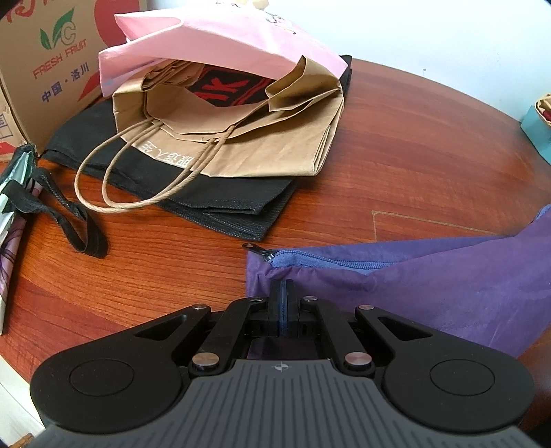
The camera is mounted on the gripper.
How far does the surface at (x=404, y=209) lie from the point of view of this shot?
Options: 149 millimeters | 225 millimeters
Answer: 225 millimeters
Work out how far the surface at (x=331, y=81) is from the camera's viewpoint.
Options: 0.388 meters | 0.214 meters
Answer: 0.214 meters
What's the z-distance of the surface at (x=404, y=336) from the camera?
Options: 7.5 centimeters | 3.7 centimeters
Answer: 7.5 centimeters
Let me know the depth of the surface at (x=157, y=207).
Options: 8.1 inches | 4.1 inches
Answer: 8.1 inches
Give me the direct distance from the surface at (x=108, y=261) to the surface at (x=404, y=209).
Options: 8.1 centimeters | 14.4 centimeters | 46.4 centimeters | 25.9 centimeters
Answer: 25.9 centimeters
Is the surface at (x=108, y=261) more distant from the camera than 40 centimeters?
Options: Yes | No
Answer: No
